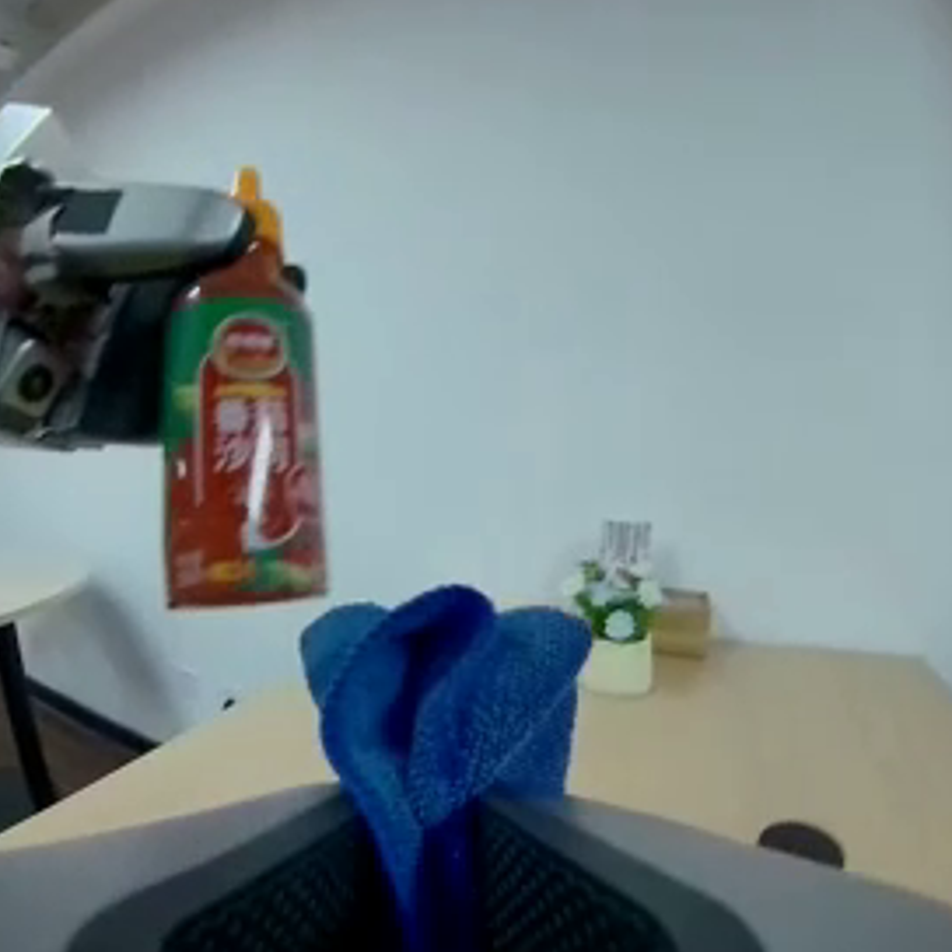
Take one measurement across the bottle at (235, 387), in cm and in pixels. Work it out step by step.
Actual size ≈ 4.8 cm
Edges: (165, 391), (312, 383)
Size in pixels = √((312 − 165)² + (391 − 383)²) = 147 px
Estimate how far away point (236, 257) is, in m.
0.169
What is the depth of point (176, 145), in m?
1.207
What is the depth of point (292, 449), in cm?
16.6
